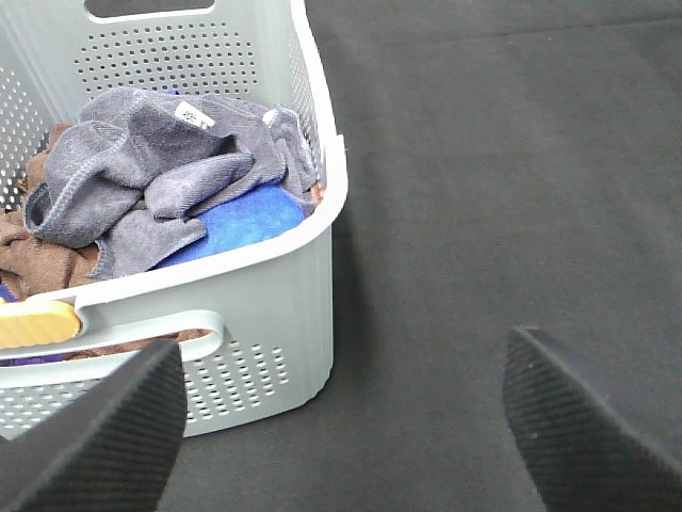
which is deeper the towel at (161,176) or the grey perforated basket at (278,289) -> towel
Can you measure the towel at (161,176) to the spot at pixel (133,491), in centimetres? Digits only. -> 33.7
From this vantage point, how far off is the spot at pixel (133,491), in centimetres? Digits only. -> 9.4
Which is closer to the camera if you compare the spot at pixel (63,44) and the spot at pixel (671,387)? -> spot at pixel (671,387)
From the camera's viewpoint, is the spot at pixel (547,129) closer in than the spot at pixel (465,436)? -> no
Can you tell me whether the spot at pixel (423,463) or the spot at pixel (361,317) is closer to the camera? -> spot at pixel (423,463)
